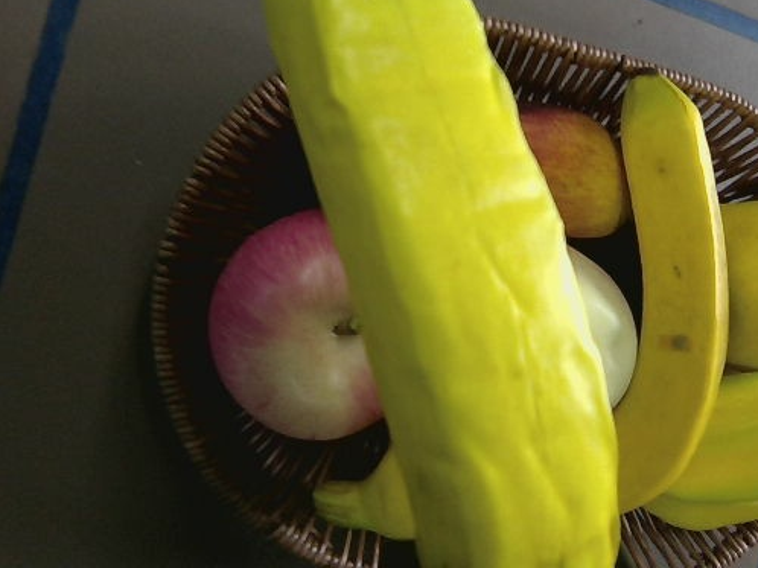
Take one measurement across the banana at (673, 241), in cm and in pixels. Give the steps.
Physical span ≈ 14.1 cm
Endpoints: (667, 486), (677, 88)
Span in pixels = √((677 - 667)² + (486 - 88)²) = 398 px
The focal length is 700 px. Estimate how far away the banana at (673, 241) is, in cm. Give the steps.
Distance from the camera = focal length × physical span / span in pixels = 700 × 14.1 / 398 = 24.8 cm
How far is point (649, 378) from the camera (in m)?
0.250
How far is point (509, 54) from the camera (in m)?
0.264
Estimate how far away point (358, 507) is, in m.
0.246
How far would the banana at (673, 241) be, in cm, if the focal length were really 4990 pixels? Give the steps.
Distance from the camera = focal length × physical span / span in pixels = 4990 × 14.1 / 398 = 176.8 cm
